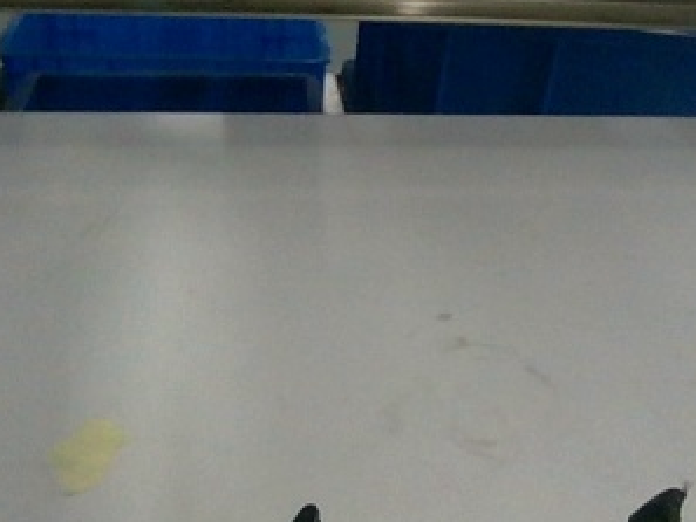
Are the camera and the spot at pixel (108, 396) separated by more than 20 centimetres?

yes

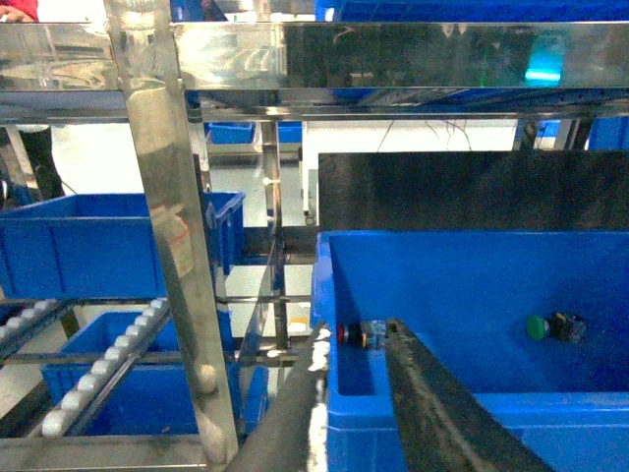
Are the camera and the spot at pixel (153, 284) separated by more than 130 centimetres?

no

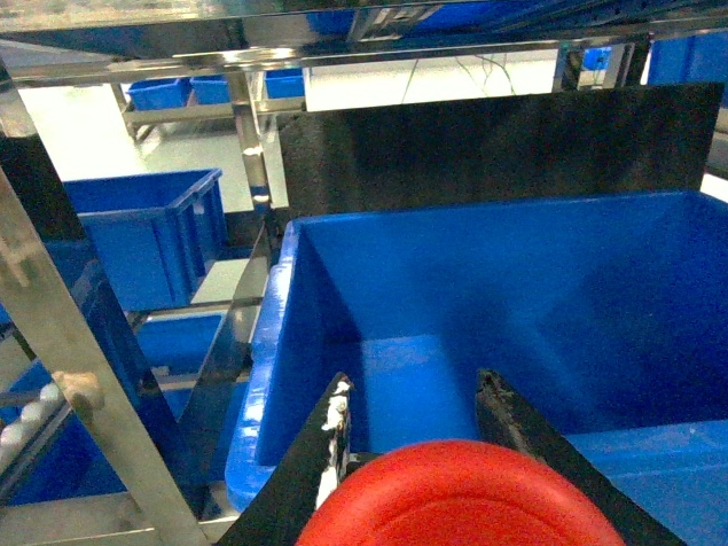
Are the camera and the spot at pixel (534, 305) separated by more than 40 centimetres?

yes

